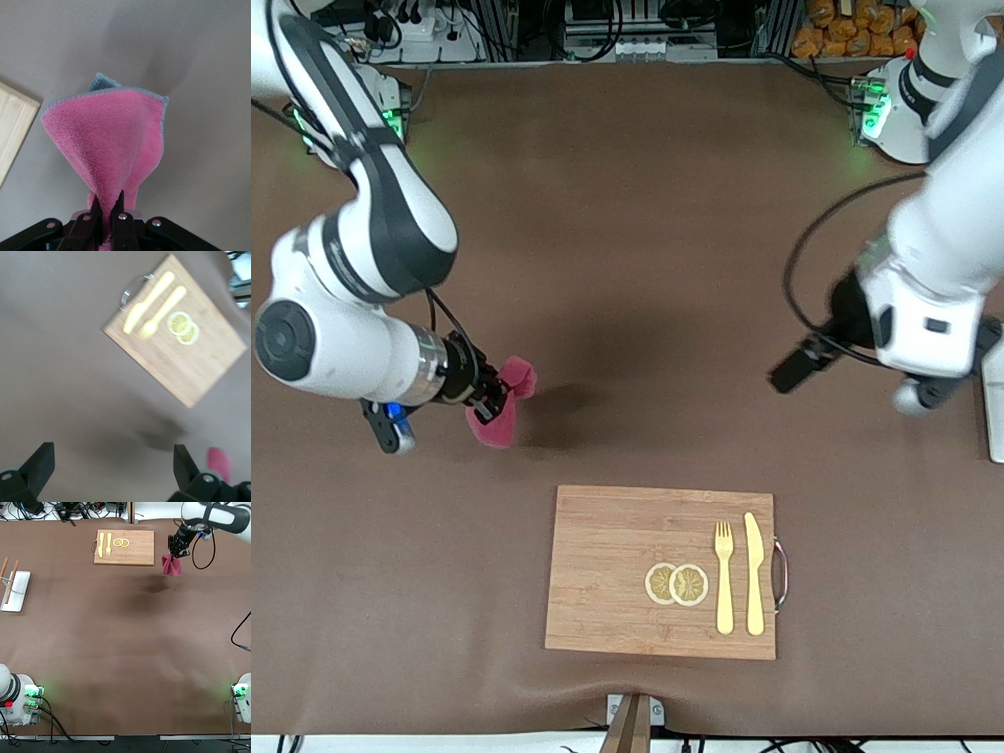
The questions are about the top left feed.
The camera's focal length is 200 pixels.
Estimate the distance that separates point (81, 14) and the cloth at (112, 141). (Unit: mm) ~189 mm
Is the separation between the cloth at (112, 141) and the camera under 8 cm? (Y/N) N
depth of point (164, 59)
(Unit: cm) ~28.2 cm
